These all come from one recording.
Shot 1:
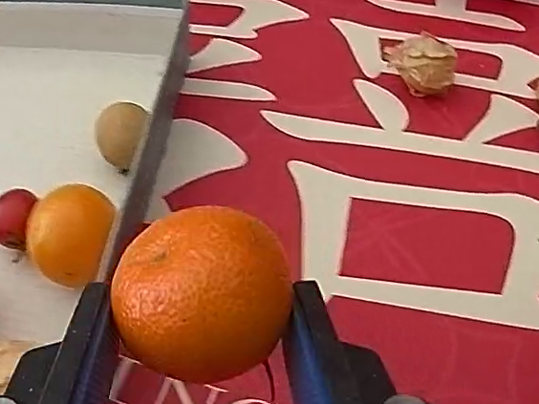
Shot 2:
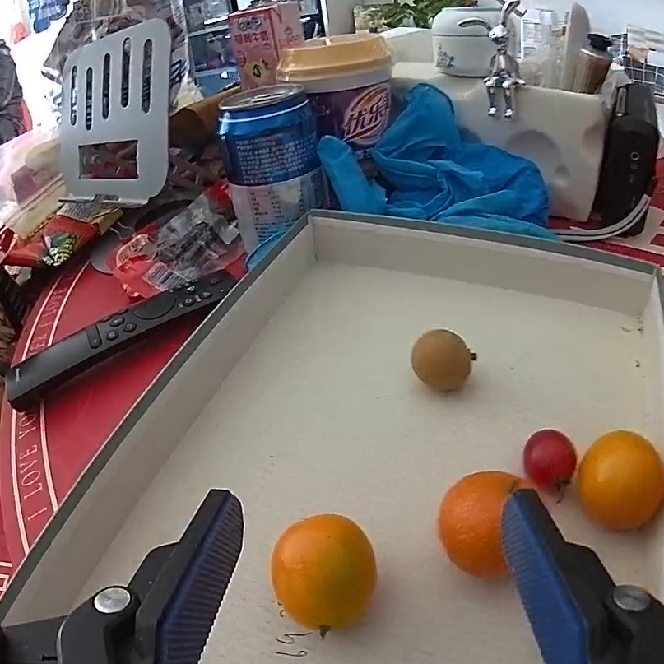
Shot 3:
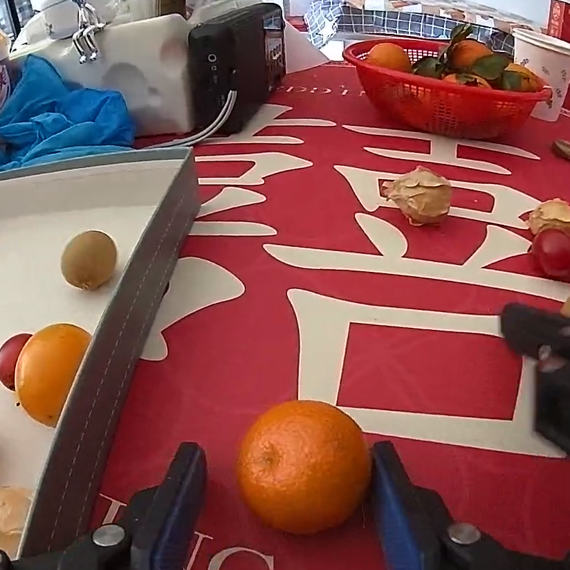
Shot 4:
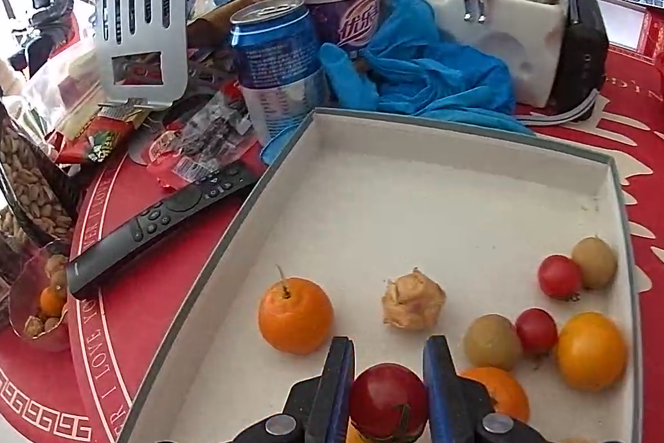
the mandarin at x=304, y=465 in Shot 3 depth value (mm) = 101
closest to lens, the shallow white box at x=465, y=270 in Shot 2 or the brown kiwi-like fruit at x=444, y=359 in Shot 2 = brown kiwi-like fruit
